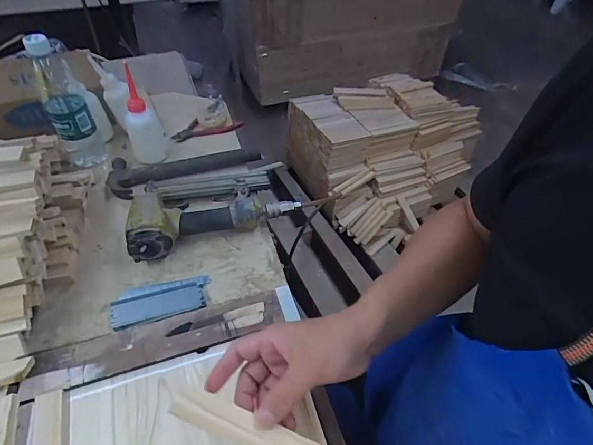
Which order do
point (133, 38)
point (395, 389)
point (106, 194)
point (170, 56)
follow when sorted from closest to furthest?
point (395, 389) → point (106, 194) → point (170, 56) → point (133, 38)

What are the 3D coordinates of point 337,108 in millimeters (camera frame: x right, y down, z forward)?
(155, -426, 1400)

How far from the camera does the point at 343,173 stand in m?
1.351

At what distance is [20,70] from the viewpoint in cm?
67.7

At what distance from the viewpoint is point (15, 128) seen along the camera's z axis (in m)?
0.702

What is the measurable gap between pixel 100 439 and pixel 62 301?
0.205 metres

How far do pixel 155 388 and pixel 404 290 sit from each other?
11.86 inches

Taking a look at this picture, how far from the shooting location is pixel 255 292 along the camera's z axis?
1.756 ft

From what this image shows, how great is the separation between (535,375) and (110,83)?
76.1 cm

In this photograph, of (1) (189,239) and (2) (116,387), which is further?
(1) (189,239)

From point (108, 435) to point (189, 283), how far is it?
199mm

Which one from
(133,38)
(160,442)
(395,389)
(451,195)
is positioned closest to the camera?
(160,442)

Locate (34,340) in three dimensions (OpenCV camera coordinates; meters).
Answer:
(-0.336, 0.152, 0.479)

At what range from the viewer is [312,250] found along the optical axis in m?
1.357

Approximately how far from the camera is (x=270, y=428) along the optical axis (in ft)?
1.049

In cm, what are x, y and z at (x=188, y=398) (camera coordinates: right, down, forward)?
(-9.5, 15.6, 33.0)

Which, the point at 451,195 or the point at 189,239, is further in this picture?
the point at 451,195

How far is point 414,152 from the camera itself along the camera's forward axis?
4.711 ft

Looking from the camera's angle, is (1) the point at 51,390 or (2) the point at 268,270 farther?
(2) the point at 268,270

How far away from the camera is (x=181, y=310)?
0.507 metres

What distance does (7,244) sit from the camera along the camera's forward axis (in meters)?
0.451

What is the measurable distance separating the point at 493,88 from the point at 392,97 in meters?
1.164

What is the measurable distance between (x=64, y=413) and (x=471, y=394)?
1.364ft
